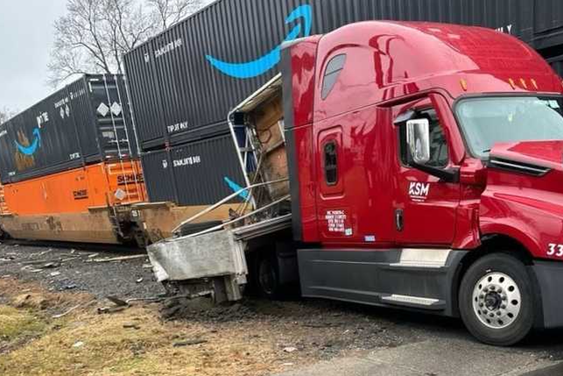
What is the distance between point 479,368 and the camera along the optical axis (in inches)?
161

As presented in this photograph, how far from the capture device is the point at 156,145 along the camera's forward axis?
1236cm

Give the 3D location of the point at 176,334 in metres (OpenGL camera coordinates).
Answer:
(-1.17, -1.64, -6.03)

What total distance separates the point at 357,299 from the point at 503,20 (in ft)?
11.9

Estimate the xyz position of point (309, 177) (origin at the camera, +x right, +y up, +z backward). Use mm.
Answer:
(328, 123, -6356)

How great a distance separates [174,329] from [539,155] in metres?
4.30

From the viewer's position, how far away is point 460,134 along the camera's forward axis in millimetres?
4757

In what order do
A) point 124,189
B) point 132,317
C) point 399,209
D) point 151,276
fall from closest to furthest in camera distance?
point 399,209 < point 132,317 < point 151,276 < point 124,189

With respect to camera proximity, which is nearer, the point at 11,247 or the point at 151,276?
the point at 151,276

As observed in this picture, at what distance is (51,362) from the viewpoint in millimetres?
5269

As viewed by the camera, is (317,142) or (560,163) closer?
(560,163)

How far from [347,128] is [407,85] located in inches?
34.6

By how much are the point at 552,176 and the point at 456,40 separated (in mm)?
1783

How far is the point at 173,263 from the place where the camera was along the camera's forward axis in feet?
22.9

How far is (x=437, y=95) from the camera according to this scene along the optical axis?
4.92m

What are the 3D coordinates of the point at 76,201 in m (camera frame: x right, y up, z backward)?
(-5.78, -0.37, -15.25)

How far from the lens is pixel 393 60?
17.6 feet

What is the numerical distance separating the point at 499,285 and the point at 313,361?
1.67 metres

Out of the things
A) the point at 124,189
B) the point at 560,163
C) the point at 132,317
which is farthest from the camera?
the point at 124,189

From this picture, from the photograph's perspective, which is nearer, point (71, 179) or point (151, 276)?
point (151, 276)

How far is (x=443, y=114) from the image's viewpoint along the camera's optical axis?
486 centimetres

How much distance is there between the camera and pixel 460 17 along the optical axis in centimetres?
664

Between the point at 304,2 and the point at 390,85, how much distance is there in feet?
11.4
